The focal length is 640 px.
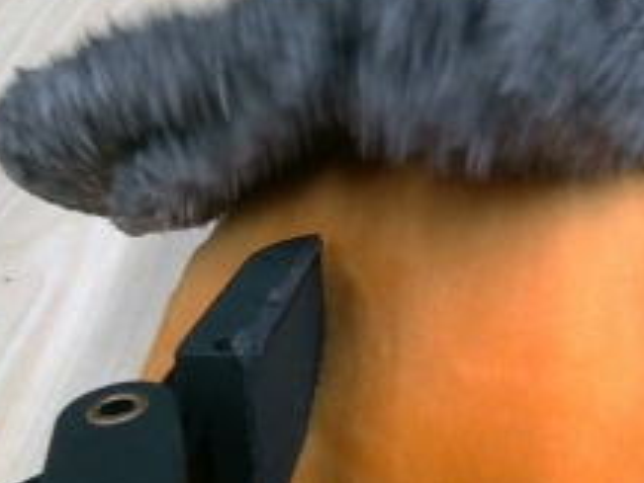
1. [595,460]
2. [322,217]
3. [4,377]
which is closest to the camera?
[595,460]

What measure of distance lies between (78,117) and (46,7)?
25.6cm

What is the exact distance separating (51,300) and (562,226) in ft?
0.598

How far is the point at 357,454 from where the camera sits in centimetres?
7.6

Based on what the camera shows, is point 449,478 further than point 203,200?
No

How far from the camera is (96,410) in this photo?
0.216ft

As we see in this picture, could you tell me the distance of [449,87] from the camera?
0.248 ft

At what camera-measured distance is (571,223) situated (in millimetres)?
78

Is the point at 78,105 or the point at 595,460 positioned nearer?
the point at 595,460

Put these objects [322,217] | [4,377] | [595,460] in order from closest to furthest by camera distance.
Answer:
1. [595,460]
2. [322,217]
3. [4,377]

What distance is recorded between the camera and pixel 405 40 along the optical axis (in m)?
0.081

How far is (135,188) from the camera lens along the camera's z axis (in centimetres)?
10.3

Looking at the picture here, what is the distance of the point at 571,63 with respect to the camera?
70 millimetres

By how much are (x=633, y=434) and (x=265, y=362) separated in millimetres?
43

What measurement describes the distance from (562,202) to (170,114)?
2.20 inches

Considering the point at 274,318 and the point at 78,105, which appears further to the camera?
the point at 78,105

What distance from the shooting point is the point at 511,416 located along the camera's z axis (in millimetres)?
71

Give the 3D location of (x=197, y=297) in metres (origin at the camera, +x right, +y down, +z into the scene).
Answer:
(-0.017, 0.008, 0.097)

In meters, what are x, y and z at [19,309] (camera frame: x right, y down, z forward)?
(-0.092, 0.021, 0.219)

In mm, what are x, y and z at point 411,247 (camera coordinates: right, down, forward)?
(12, 1, 82)

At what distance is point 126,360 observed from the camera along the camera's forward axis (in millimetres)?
202

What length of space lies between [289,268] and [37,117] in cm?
4.8

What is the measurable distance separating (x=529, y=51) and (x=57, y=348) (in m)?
0.179
